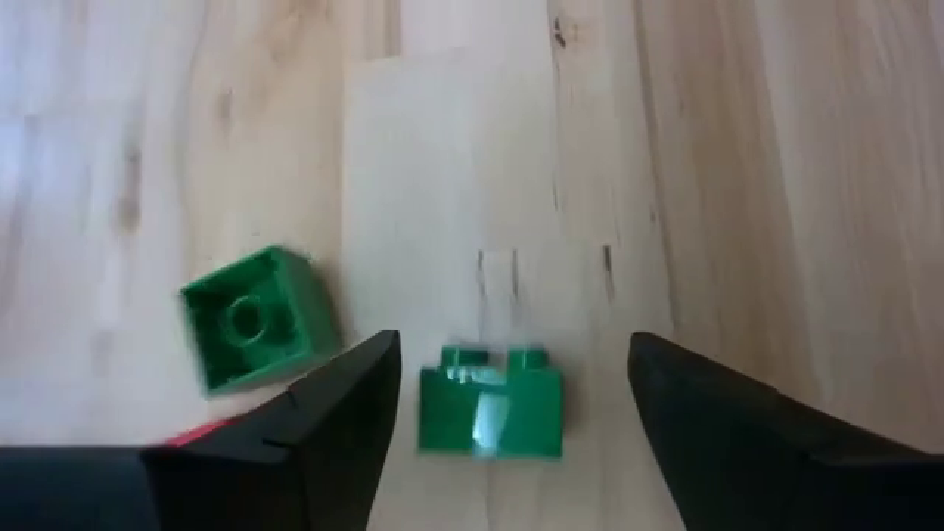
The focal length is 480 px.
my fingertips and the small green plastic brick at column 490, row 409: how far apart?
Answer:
1.5 cm
